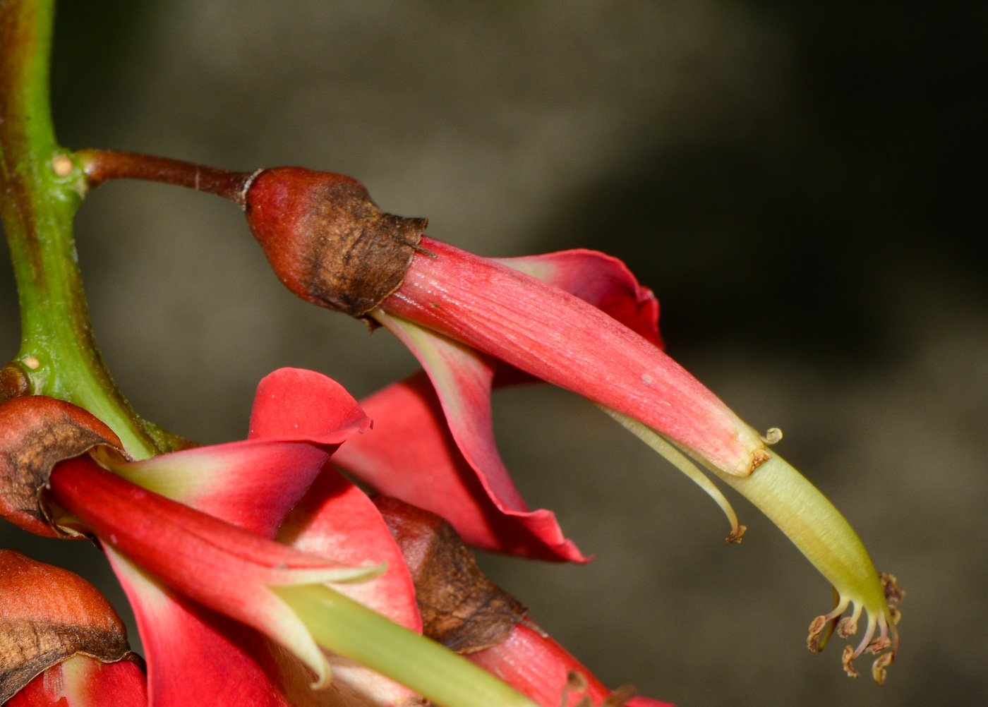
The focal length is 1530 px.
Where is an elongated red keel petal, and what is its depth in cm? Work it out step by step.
Position in the image: (569, 351)
Edges: (412, 267), (765, 451)
Size in the image = sqrt((765 - 412)**2 + (451 - 267)**2) = 398 px
True size ~ 2.7 cm
Depth = focal length * true size / size in the image = 1530 * 2.7 / 398 = 10.4 cm
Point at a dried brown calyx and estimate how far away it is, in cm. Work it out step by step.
Position in the image: (331, 238)
Edges: (248, 187), (402, 281)
Size in the image = sqrt((402 - 248)**2 + (281 - 187)**2) = 180 px
True size ~ 1.3 cm
Depth = focal length * true size / size in the image = 1530 * 1.3 / 180 = 11.1 cm
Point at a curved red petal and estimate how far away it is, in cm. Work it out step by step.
Position in the image: (260, 457)
Edges: (173, 499), (355, 402)
Size in the image = sqrt((355 - 173)**2 + (499 - 402)**2) = 206 px
True size ~ 1.2 cm
Depth = focal length * true size / size in the image = 1530 * 1.2 / 206 = 8.9 cm
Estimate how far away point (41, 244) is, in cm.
10.7
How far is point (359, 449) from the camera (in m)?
0.12
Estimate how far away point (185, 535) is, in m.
0.09
